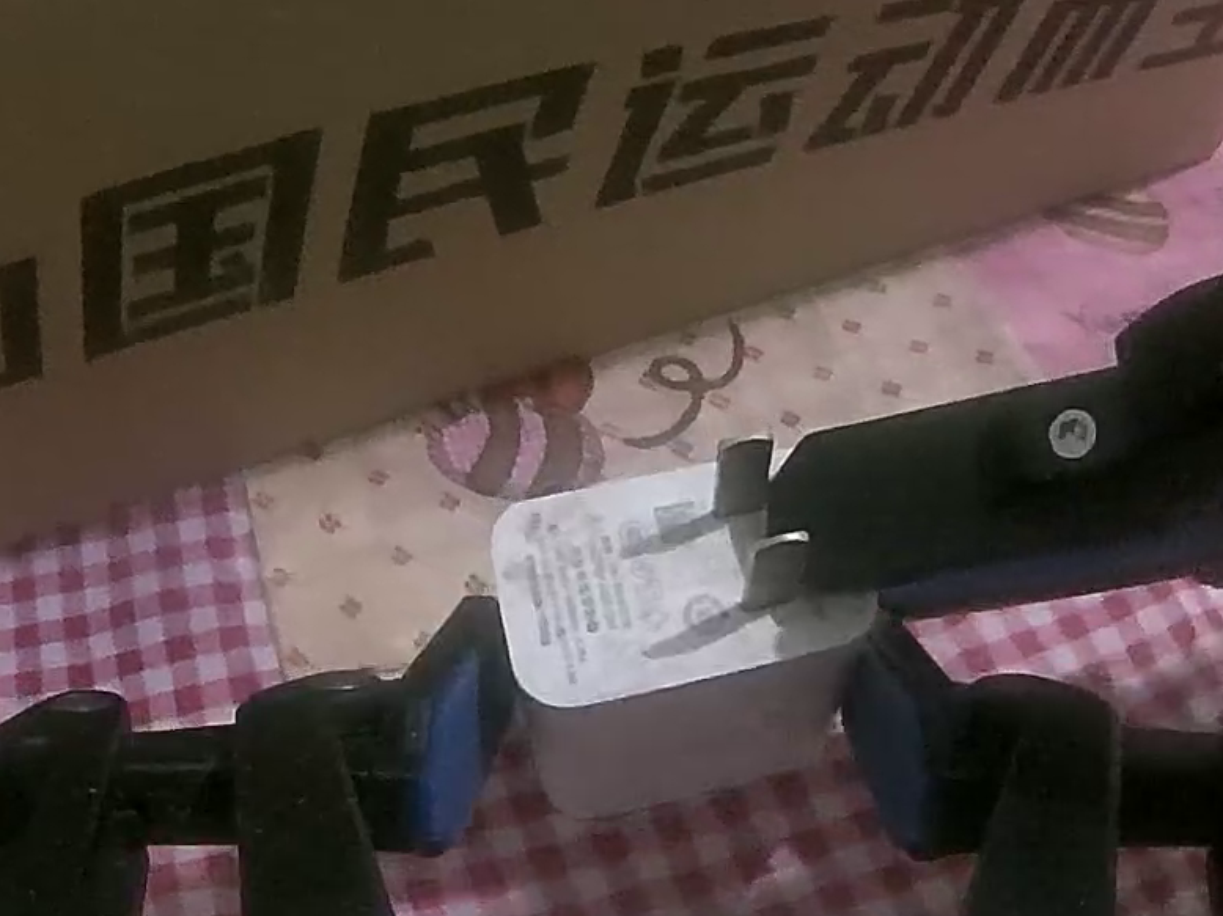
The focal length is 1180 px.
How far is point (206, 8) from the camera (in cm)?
12.0
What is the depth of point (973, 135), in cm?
20.5
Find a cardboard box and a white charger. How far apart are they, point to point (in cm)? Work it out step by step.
Cardboard box: at (68, 123), depth: about 12.1 cm
White charger: at (672, 654), depth: about 11.4 cm
Gap in the image plane: about 9.0 cm
Depth gap = 12.1 - 11.4 = 0.7 cm
Total distance = sqrt(gap in the image plane^2 + depth gap^2) = sqrt(9.0^2 + 0.7^2) = 9.0 cm
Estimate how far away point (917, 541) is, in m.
0.112
